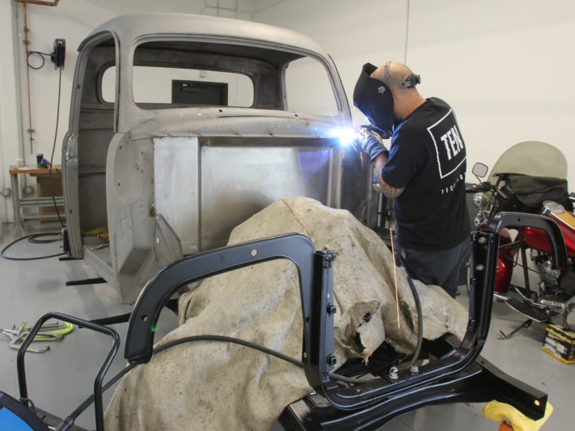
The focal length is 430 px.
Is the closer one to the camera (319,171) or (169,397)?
(169,397)

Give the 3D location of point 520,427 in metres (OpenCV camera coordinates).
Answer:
(0.98, 0.89, 1.83)

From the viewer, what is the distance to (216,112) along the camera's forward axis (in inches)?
106

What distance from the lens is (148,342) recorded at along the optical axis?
45.5 inches

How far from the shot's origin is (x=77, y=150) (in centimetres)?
362

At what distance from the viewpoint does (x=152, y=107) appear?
4.16 m

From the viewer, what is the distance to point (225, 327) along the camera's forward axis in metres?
1.86

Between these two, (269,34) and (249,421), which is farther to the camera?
(269,34)

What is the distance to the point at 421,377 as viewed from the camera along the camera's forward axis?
175 cm

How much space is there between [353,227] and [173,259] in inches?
43.4

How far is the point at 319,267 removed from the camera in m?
1.30

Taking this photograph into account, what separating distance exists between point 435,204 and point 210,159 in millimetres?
1333

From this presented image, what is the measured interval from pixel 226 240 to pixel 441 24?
15.5 ft

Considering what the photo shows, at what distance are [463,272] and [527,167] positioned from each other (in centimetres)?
131

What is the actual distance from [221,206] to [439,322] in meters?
1.42

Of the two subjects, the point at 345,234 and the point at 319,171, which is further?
the point at 319,171

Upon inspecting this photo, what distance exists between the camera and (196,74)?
30.7 ft

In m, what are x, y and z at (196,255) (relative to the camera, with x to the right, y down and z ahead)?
(-0.24, 0.11, 1.14)

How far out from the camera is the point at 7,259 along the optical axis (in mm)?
5164

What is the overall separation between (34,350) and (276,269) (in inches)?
87.7

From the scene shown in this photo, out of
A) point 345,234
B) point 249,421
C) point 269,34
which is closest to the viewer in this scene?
point 249,421

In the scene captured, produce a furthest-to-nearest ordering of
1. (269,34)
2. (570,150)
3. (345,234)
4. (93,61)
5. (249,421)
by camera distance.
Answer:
(570,150)
(93,61)
(269,34)
(345,234)
(249,421)

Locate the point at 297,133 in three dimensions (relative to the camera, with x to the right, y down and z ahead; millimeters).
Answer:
(63, -550, 2849)
